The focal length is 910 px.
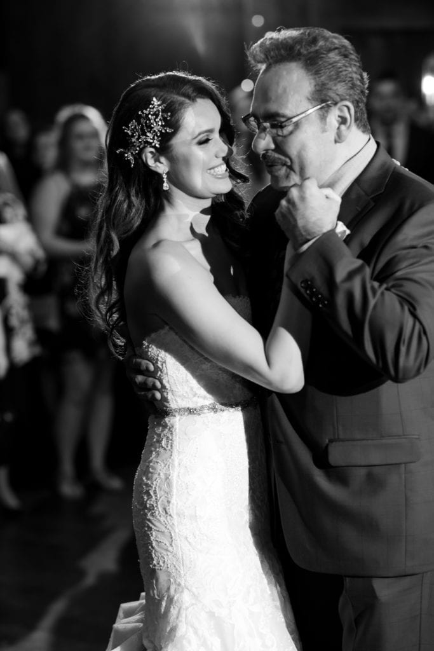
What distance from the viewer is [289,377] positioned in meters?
2.07

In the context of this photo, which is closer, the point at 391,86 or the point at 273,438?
the point at 273,438

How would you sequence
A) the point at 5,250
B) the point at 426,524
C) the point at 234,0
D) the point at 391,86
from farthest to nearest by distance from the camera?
the point at 234,0, the point at 391,86, the point at 5,250, the point at 426,524

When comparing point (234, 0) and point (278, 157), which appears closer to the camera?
point (278, 157)

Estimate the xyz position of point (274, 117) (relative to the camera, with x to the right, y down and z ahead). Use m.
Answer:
(0.14, -0.50, 2.19)

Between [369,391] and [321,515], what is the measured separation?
1.07ft

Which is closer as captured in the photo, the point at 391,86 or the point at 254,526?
the point at 254,526

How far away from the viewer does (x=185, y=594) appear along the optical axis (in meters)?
2.29

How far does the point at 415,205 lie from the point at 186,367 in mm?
710

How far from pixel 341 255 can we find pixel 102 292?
85cm

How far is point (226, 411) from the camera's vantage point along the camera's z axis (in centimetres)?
236

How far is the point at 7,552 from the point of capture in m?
4.32

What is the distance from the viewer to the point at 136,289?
2.31m

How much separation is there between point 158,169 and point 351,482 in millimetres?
935

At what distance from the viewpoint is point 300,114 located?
7.09 feet

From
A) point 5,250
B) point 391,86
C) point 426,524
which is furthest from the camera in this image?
point 391,86

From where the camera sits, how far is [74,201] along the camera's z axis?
16.5ft

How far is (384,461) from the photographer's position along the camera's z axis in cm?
205

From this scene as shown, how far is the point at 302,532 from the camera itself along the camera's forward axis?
7.15ft

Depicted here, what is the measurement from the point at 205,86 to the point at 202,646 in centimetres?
142

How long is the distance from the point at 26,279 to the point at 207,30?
3389 millimetres

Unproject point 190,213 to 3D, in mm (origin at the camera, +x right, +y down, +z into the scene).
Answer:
(-71, -298, 2414)

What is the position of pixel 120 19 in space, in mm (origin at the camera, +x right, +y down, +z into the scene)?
(-814, -2577, 7660)
